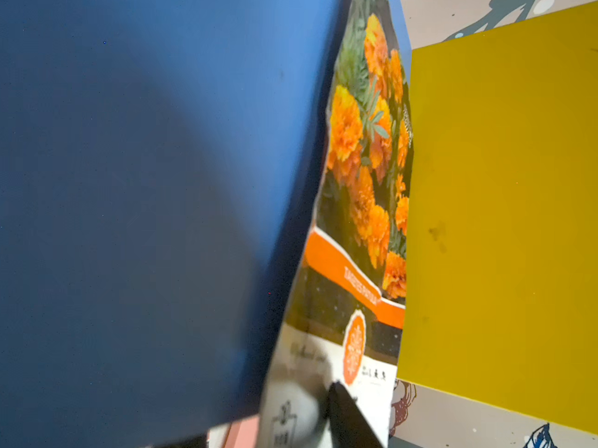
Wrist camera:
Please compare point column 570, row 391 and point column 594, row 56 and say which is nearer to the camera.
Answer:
point column 570, row 391
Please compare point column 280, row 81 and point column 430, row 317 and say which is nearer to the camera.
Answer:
point column 280, row 81
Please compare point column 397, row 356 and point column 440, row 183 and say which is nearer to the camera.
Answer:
point column 397, row 356
